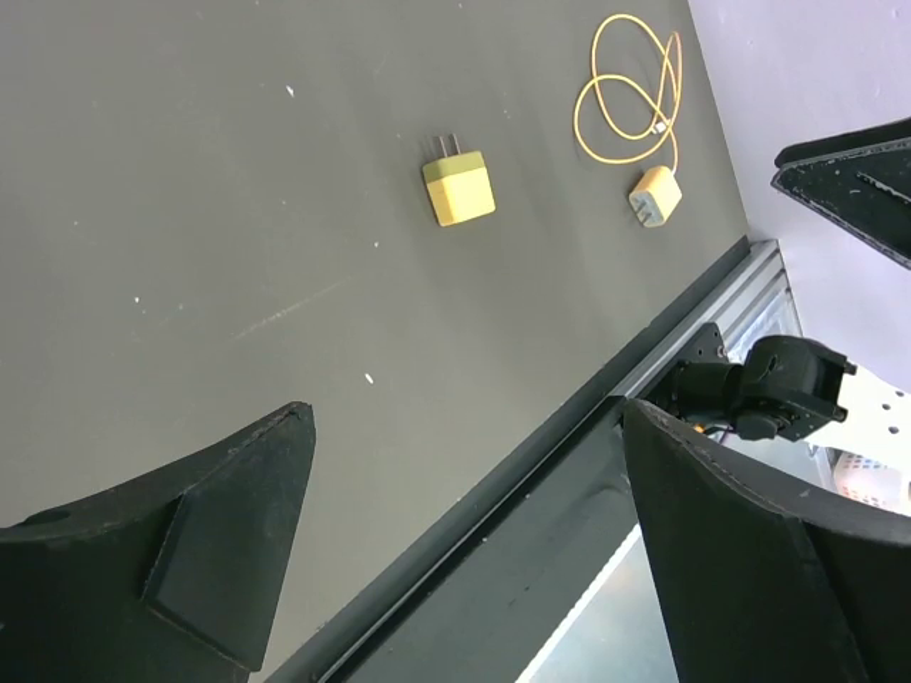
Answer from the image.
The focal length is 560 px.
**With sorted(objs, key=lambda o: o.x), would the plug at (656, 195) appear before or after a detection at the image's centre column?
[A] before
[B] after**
B

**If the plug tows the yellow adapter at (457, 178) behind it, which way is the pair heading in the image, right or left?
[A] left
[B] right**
B

